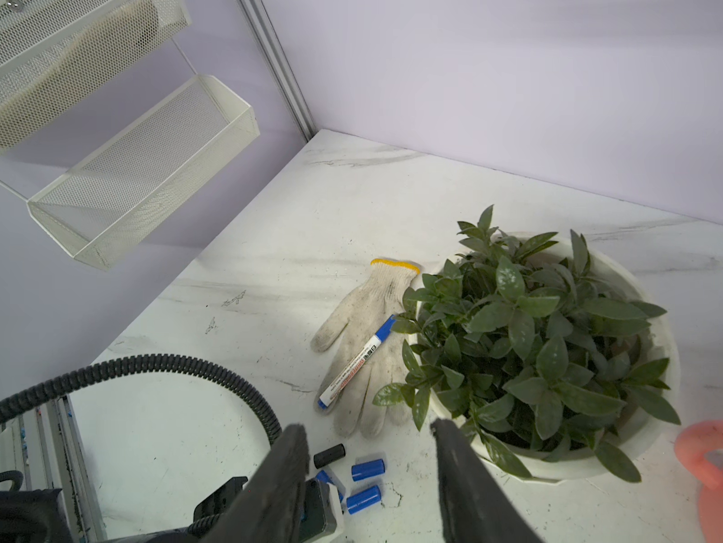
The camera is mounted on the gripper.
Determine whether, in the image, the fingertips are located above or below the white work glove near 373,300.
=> below
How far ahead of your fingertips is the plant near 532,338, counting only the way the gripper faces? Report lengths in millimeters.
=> 65 millimeters
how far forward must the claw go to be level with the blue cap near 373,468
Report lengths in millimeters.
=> 132 millimeters
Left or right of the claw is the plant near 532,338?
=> right
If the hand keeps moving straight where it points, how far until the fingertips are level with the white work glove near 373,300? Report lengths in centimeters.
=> 29.9 centimeters
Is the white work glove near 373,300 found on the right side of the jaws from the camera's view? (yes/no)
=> yes
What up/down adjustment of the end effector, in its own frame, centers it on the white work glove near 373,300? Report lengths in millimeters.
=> down: 150 millimeters
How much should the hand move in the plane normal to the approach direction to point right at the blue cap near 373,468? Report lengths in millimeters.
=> right: 10 millimeters; down: 235 millimeters
